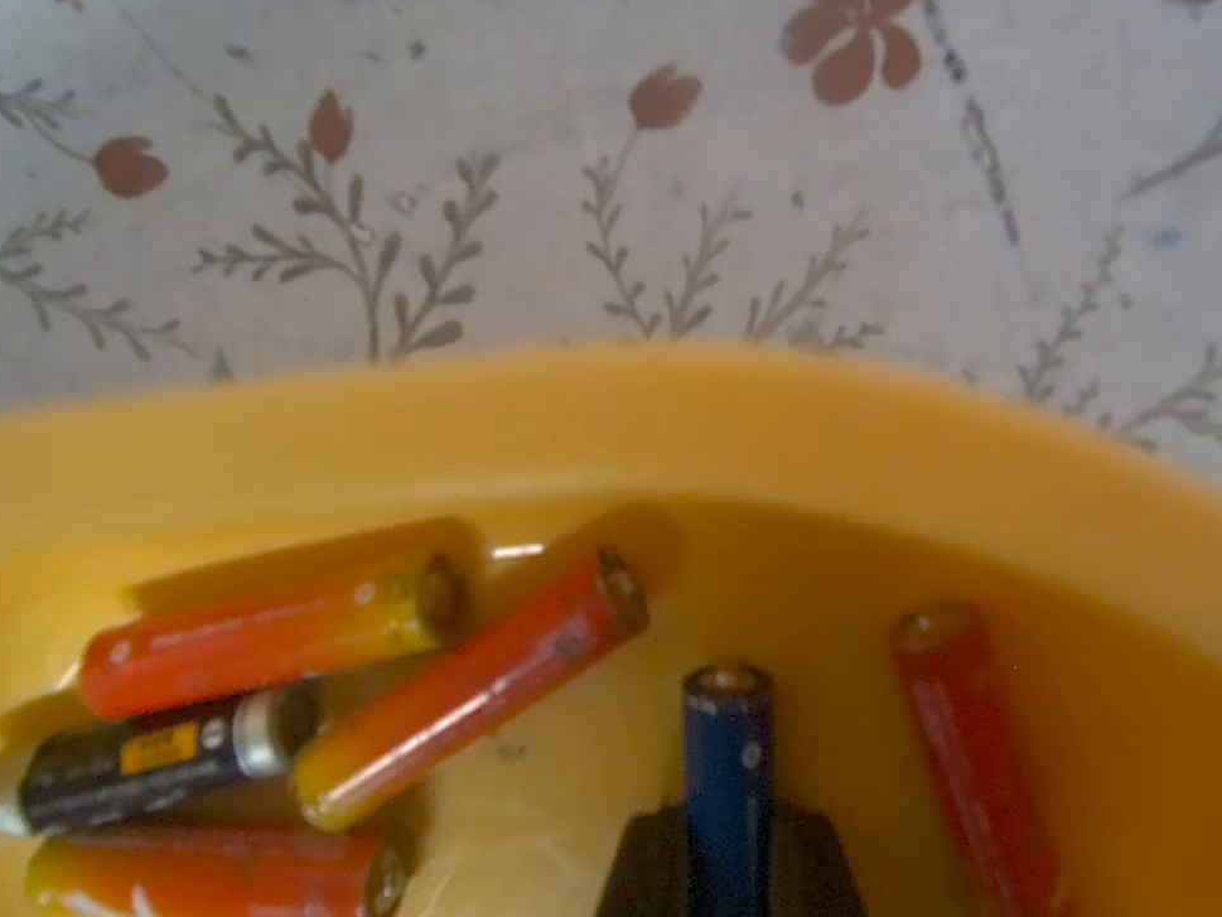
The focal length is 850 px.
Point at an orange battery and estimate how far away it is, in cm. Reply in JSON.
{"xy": [372, 757], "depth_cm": 9.5}
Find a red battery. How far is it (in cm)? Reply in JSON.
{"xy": [943, 657], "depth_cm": 9.2}
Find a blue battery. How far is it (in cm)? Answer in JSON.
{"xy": [725, 694], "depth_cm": 8.9}
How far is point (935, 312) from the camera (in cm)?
9.8
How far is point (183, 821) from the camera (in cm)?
10.2
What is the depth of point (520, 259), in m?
0.103
